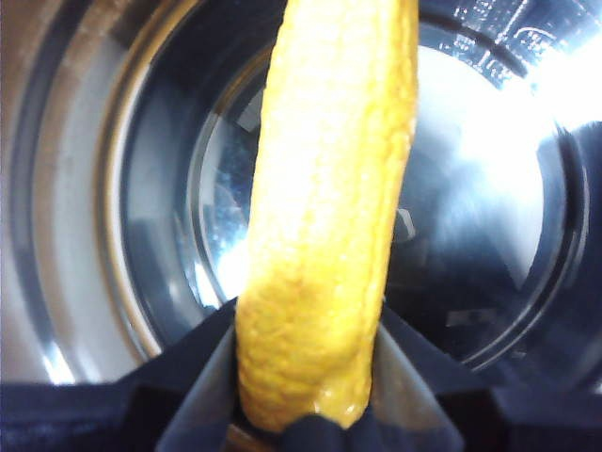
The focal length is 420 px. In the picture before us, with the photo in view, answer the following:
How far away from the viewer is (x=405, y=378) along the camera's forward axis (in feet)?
0.316

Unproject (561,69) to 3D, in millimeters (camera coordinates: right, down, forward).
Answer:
(85, -52, 143)

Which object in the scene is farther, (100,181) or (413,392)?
(100,181)

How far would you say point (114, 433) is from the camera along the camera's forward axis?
7.5cm

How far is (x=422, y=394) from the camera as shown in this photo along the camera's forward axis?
0.088 meters

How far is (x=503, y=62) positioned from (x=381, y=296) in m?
0.107

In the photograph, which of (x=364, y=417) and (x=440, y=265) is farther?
(x=440, y=265)

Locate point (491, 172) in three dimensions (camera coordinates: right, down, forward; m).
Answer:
(0.070, -0.020, 0.162)

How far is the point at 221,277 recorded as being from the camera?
0.169 meters

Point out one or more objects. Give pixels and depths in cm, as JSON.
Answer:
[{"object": "yellow corn", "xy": [328, 187], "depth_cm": 9.8}]

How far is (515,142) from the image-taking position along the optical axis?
0.527ft

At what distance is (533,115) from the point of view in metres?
0.157

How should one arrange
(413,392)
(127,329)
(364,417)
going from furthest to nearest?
(127,329), (364,417), (413,392)

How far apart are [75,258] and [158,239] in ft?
0.095

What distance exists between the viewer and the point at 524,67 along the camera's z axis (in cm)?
15.3

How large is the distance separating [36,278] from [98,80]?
0.068 metres

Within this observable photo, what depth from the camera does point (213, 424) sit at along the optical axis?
9.6 centimetres

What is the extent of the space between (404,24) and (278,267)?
0.063 m
